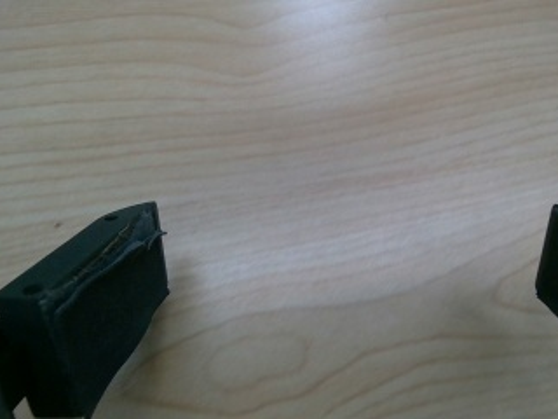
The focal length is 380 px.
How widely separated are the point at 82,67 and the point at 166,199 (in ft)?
0.21

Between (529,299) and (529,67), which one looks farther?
(529,67)

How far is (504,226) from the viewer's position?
11.2cm

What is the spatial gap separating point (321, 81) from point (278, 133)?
28mm

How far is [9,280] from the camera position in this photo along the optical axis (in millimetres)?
110

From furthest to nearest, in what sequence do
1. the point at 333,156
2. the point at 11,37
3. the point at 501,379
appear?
the point at 11,37
the point at 333,156
the point at 501,379

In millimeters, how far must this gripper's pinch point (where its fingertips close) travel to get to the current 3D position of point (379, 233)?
12

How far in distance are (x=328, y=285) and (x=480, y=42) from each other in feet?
0.39

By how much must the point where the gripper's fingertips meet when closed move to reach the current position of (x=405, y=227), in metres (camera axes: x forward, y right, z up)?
(0.003, 0.019, -0.004)

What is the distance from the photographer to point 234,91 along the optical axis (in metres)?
0.14

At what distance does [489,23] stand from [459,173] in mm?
79

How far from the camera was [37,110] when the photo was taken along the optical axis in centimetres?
13.4

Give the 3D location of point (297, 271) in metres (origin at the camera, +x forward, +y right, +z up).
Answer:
(0.108, 0.005, -0.018)

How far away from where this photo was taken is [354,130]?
12.9 centimetres

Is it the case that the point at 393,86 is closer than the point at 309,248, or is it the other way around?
the point at 309,248

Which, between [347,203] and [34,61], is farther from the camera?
[34,61]

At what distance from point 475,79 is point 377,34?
4.2 centimetres

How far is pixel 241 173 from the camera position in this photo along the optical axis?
4.82 inches

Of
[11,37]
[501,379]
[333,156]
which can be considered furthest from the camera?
[11,37]

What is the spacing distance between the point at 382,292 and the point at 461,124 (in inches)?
2.70

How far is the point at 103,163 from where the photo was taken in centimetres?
12.5

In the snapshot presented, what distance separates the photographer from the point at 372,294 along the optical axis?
105 mm

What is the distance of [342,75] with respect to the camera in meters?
0.14

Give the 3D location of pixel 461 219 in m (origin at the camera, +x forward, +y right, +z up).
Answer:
(0.114, 0.057, -0.003)

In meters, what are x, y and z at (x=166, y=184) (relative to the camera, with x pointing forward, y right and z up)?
(0.122, -0.035, 0.008)

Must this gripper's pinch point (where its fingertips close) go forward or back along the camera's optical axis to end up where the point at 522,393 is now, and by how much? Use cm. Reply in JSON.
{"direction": "back", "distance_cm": 1.7}

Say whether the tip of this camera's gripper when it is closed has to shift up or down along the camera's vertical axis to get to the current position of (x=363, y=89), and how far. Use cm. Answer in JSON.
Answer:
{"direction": "up", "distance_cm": 4.6}
